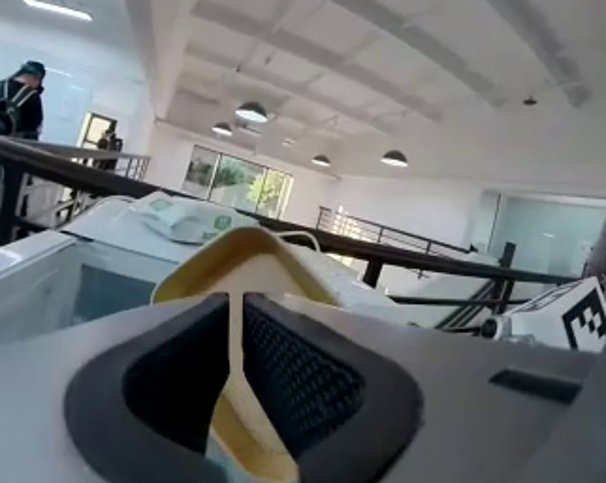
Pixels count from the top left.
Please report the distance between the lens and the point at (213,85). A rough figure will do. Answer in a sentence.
From the viewpoint of this photo, the point at (213,85) is 563 cm away.
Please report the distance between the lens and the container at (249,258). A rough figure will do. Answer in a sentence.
From the viewpoint of this photo, the container at (249,258) is 25 cm away.
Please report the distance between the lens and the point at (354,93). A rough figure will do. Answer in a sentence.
From the viewpoint of this photo, the point at (354,93) is 555 cm away.
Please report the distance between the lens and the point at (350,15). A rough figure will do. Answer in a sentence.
From the viewpoint of this photo, the point at (350,15) is 318 cm away.
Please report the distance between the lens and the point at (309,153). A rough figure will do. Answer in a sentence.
From the viewpoint of this photo, the point at (309,153) is 717 cm away.
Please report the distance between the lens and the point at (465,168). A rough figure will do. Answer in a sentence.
From the viewpoint of this photo, the point at (465,168) is 571 cm away.
